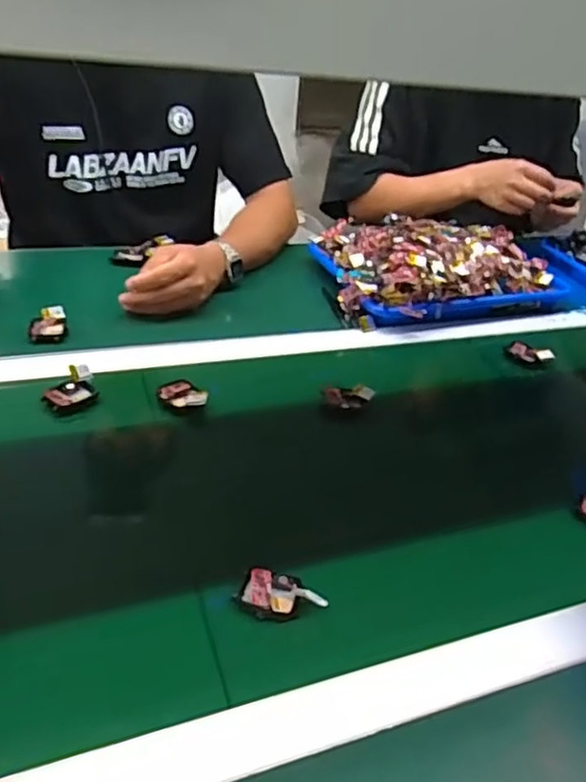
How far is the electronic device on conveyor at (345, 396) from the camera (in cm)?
70.3
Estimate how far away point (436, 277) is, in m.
0.917
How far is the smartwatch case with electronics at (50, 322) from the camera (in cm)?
73.1
